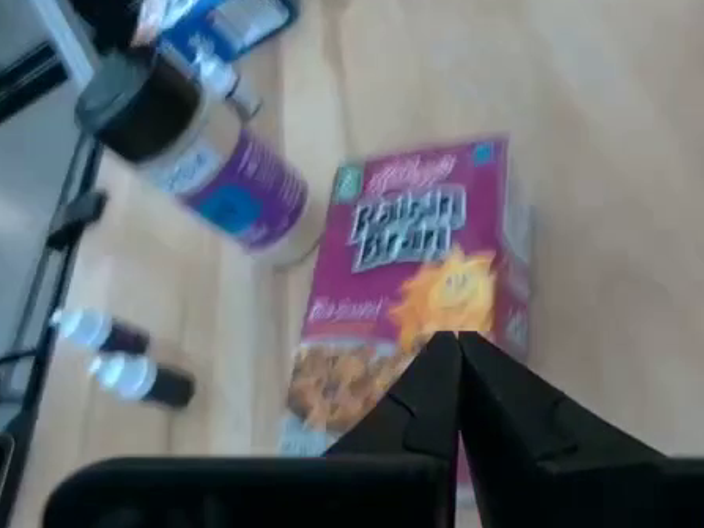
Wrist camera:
The distance between the camera and pixel (355, 409) comes out to 16.1 cm.
The estimated depth of pixel (501, 166) from the camera is 17.3 cm.
Of pixel (120, 18) and pixel (133, 300), the more distant from the viewpoint is pixel (120, 18).
Pixel (501, 218) lies at roughly 16.5 cm from the camera.
